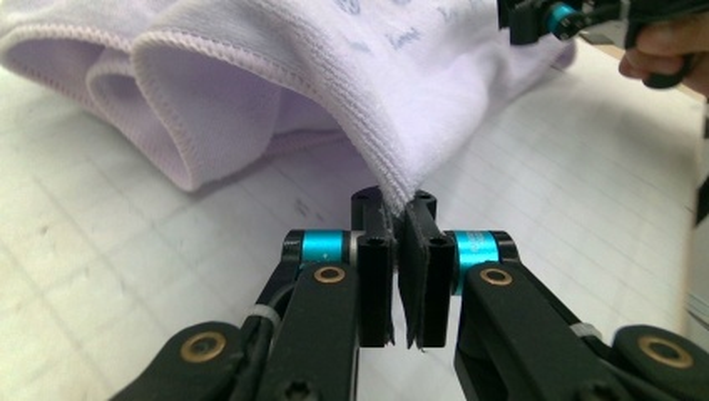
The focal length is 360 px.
point 248,35 depth (from camera): 9.0 centimeters
point 4,294 depth from viewpoint: 11.7 centimeters
point 4,294 → point 15,116 length: 9.1 centimeters
point 382,234 observed depth: 8.2 centimeters
camera distance difference point 15,116 vs point 395,348: 2.8 centimeters
straight-line distance point 637,57 to point 649,65: 1.0 centimeters
lens-to-point 649,65 distance: 25.0 centimeters
